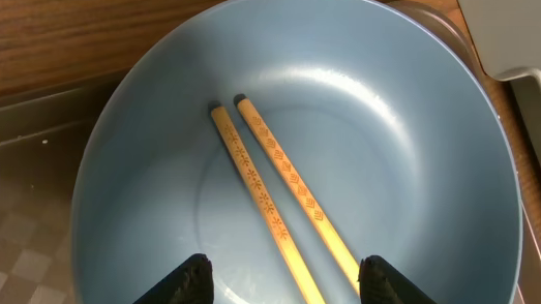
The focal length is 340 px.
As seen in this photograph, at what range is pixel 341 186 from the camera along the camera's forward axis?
0.625 feet

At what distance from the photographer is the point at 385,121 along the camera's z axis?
0.195 m

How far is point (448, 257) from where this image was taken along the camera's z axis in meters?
0.182

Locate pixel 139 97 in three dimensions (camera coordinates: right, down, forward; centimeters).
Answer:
(-5.0, -2.1, 13.1)

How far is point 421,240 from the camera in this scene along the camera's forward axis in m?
0.192

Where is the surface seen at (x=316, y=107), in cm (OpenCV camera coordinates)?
(2.6, -2.5, 19.0)

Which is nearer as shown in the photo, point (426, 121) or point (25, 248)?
point (25, 248)

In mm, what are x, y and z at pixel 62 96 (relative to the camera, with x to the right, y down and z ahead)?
(-98, -26, 161)

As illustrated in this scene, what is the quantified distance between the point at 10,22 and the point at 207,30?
100mm

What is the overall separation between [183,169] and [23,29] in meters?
0.100

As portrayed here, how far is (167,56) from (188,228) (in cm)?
8.3

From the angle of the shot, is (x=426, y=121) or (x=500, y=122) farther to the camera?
(x=426, y=121)

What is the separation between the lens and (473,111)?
16.8cm

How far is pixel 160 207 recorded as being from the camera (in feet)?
0.524

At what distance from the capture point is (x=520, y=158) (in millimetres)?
230

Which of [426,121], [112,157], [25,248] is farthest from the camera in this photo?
[426,121]

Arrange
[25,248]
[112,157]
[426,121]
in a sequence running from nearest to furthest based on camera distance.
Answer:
[112,157] → [25,248] → [426,121]

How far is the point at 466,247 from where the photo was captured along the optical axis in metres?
0.178

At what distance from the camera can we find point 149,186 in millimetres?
154

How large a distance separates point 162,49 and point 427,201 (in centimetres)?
16.4

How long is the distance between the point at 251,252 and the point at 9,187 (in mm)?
115

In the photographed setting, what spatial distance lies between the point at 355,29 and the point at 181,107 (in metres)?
0.092

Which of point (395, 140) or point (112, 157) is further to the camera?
point (395, 140)
